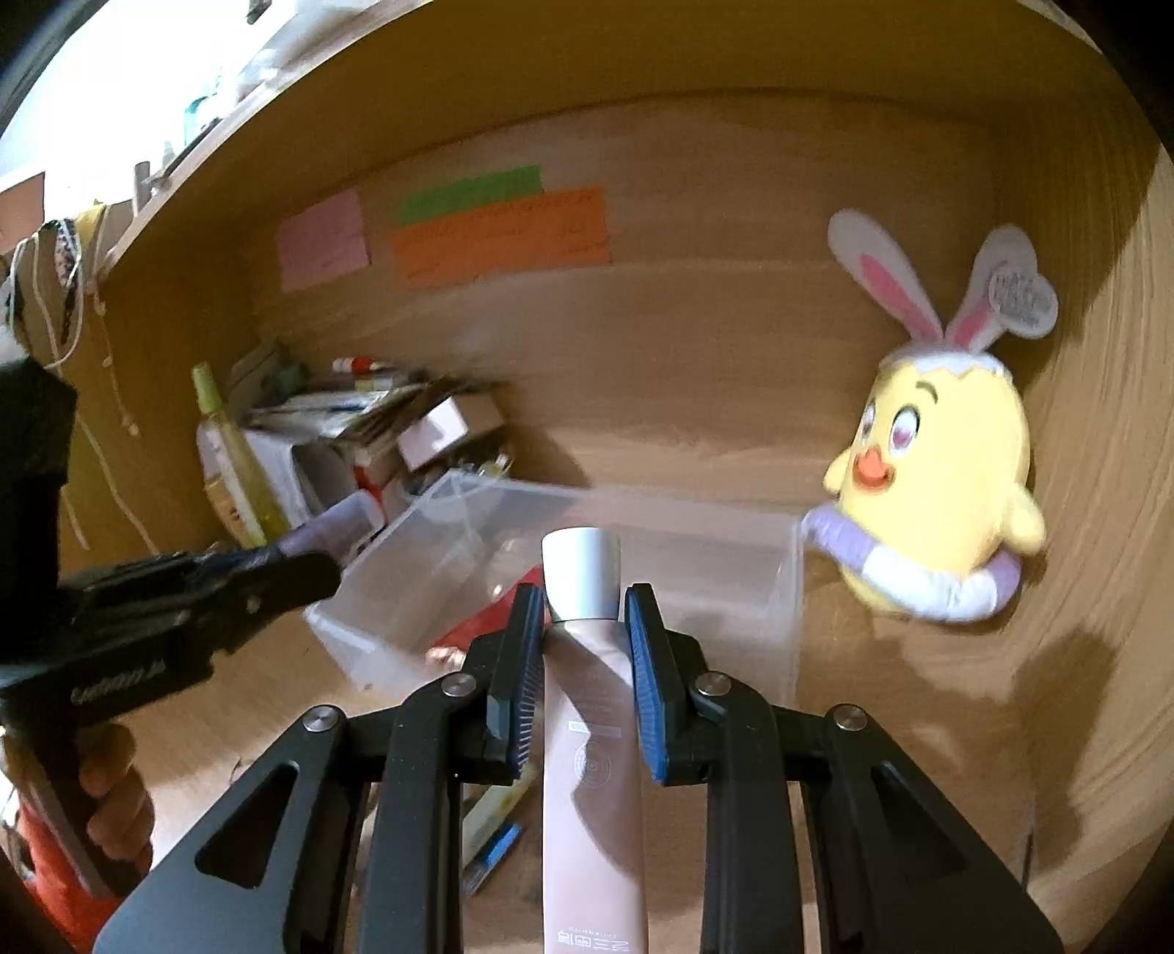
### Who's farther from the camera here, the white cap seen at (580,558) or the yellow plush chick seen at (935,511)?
the yellow plush chick

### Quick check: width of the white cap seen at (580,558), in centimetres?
about 2.0 centimetres

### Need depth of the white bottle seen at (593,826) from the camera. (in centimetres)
about 8.8 centimetres

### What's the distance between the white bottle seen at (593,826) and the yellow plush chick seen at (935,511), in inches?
about 9.0 inches

